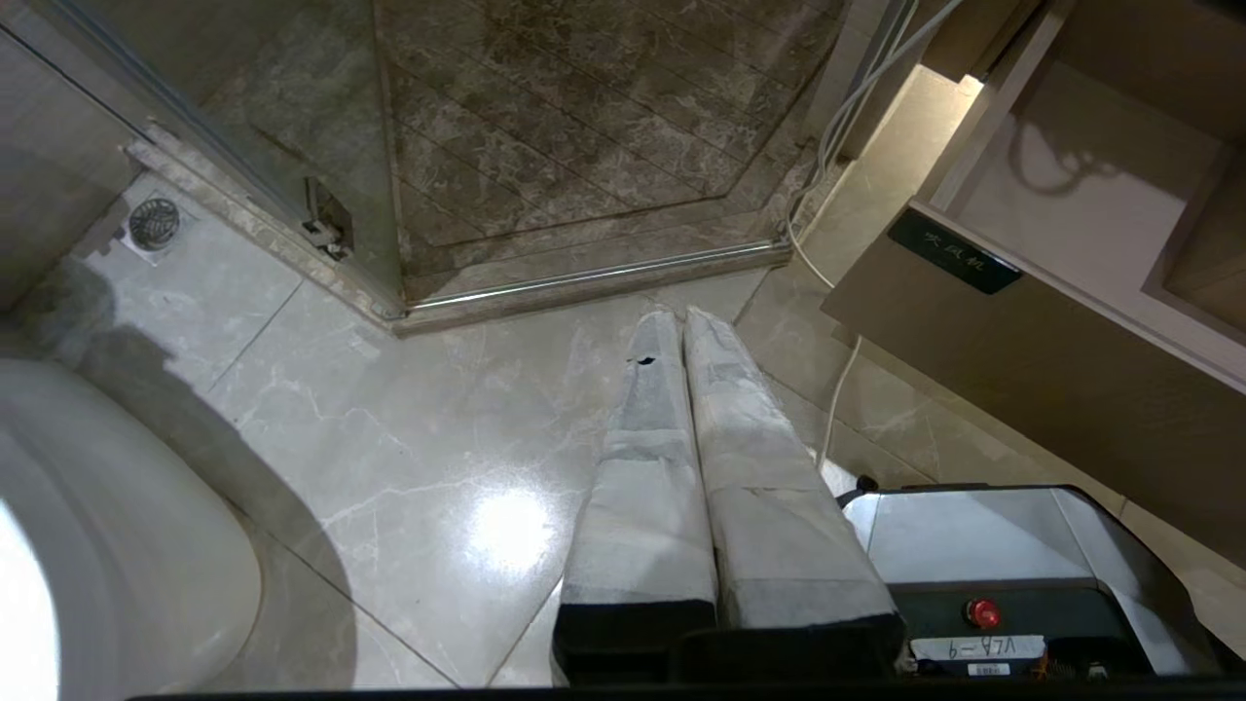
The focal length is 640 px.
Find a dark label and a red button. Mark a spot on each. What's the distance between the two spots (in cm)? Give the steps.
Dark label: at (915, 232), depth: about 50.9 cm
Red button: at (984, 616), depth: about 60.3 cm
Difference across the image: about 36.6 cm
Depth difference = 60.3 - 50.9 = 9.4 cm
Straight-line distance = sqrt(difference across the image^2 + depth difference^2) = sqrt(36.6^2 + 9.4^2) = 37.8 cm
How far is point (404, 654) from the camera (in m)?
0.837
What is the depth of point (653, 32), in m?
1.069
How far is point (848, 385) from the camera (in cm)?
91.9
